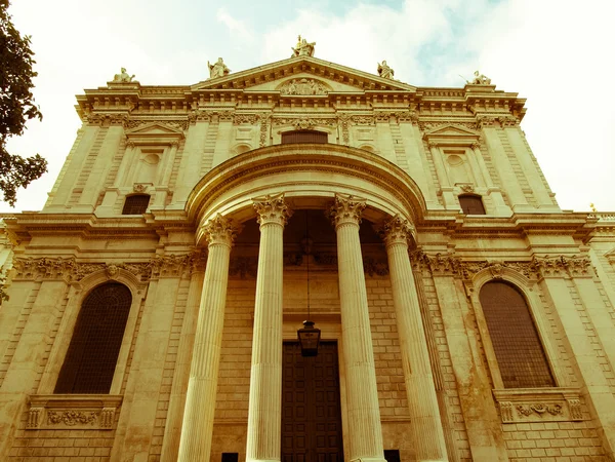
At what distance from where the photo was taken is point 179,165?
20375mm

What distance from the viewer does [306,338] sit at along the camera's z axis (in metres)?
12.7

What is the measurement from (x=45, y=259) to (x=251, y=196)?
28.2ft

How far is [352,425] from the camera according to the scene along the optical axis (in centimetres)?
1095

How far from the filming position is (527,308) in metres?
17.1

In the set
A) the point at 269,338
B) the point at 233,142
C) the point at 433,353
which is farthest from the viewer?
the point at 233,142

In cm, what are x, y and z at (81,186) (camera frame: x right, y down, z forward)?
(-1019, -201, 1958)

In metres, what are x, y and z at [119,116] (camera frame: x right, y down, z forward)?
(-9.62, -5.85, 22.22)

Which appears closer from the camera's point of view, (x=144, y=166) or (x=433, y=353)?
(x=433, y=353)

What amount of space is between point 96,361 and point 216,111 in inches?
511

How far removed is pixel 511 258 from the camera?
17.9 metres

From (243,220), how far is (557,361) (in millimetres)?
12346

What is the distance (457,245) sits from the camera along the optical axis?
17969mm

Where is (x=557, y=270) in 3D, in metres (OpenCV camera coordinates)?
(9.91, 1.57, 17.25)

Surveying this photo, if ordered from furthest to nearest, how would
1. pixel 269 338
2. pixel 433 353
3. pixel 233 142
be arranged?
pixel 233 142
pixel 433 353
pixel 269 338

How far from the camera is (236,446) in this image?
549 inches

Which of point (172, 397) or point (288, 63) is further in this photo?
point (288, 63)

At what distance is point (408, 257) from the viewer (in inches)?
593

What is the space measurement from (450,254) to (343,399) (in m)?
6.90

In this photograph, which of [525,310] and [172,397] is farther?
[525,310]

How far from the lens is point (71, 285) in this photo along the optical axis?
16656 mm

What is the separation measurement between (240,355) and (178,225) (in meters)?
5.60

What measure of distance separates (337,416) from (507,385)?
20.0 feet
